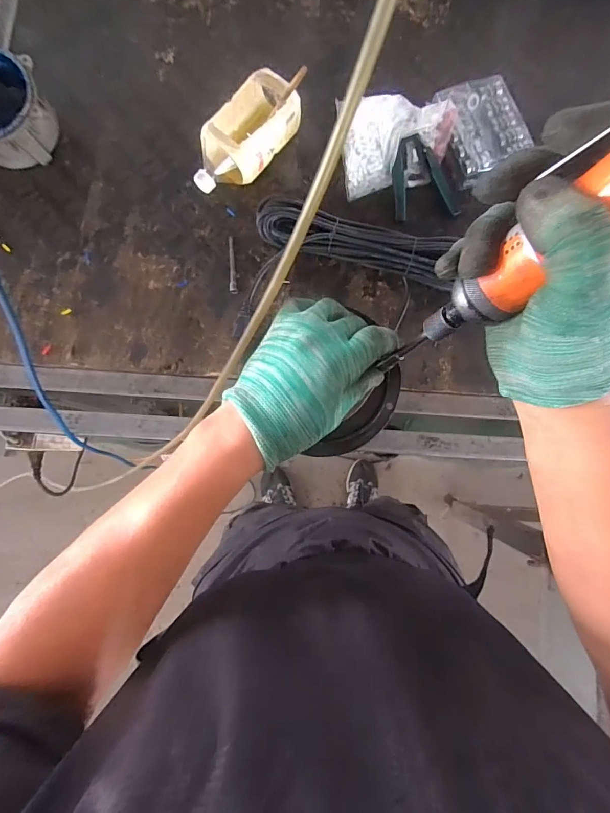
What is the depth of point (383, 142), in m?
0.64
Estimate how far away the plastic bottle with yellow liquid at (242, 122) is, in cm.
64.3
